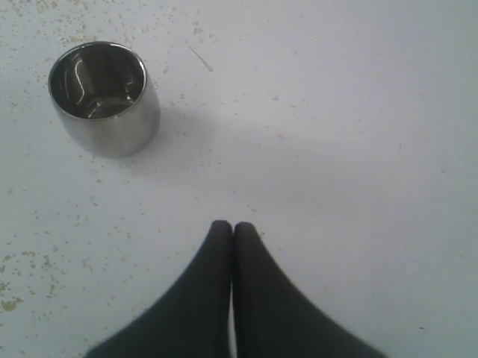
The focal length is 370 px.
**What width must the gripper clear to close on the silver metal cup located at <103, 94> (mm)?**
70 mm.

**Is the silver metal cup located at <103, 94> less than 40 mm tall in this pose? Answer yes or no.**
No.

